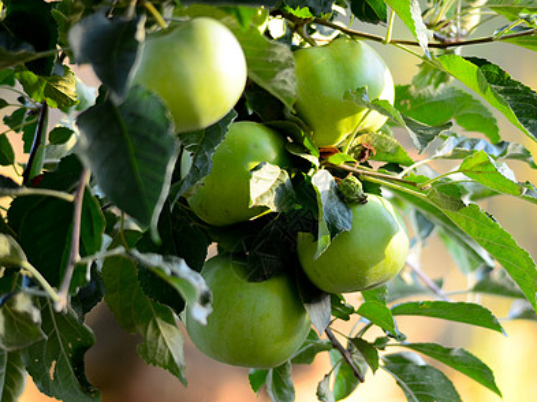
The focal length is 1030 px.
The distance from the camera to the tree branch at (373, 37) is 715 mm.
The distance from the camera to the apple cluster is 673 mm.
The distance from the camera to the green apple at (249, 317) is 700 mm.
The distance from the camera to the point at (118, 166) is 505 mm.
The distance from the camera to the point at (130, 177) is 503 mm.
The distance from the camera to the point at (358, 230) is 688 mm.
